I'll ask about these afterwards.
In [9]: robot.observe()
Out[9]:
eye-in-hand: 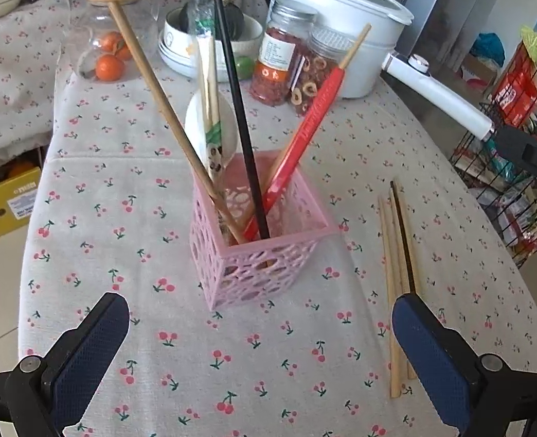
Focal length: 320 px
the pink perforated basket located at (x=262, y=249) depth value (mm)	174
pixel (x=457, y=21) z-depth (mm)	688
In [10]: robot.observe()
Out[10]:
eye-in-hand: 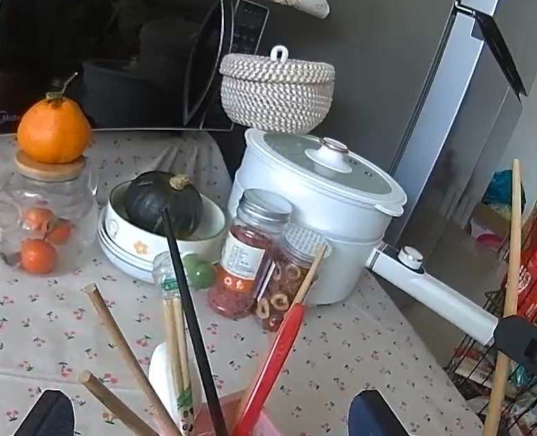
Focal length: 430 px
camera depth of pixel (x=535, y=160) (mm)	2498
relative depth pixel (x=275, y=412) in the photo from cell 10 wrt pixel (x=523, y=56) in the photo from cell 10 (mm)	-570
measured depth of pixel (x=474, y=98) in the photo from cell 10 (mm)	740
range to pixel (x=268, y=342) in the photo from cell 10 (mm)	481
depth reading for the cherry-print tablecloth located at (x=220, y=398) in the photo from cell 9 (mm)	201
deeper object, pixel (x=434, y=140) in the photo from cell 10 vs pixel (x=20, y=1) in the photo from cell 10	pixel (x=434, y=140) in the photo from cell 10
